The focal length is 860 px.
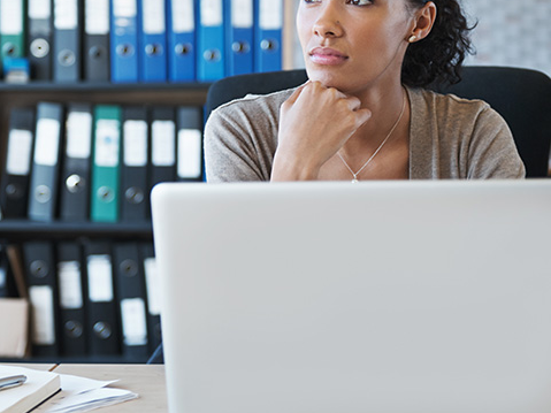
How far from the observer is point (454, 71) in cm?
154

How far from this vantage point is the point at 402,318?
0.70 m

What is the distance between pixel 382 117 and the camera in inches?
58.8

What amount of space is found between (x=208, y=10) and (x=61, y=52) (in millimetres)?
477

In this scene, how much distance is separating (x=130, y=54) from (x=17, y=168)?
51 cm

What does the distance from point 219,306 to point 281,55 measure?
6.29 feet

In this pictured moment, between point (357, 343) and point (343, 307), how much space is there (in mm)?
33

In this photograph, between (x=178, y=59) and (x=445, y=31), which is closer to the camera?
(x=445, y=31)

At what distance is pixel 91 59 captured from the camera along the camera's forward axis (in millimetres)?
2608

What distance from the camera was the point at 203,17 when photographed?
8.41ft

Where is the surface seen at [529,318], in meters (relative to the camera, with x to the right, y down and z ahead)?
(0.20, 0.09, 0.70)

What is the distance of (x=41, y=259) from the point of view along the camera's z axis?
269 cm

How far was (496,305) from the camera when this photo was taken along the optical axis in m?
0.70

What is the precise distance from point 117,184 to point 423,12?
140 centimetres

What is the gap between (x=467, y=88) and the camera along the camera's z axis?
154 centimetres

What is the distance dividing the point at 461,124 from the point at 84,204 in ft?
4.92

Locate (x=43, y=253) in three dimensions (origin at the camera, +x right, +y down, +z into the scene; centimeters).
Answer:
(-74, 15, 268)

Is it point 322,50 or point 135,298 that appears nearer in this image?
point 322,50

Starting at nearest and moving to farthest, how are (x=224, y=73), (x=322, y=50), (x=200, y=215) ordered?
(x=200, y=215)
(x=322, y=50)
(x=224, y=73)

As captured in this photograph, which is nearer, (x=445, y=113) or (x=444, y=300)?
(x=444, y=300)

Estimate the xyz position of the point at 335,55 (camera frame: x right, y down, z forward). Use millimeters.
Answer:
(94, -236, 1342)

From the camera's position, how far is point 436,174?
1433 mm

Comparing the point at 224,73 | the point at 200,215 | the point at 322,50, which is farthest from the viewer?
the point at 224,73
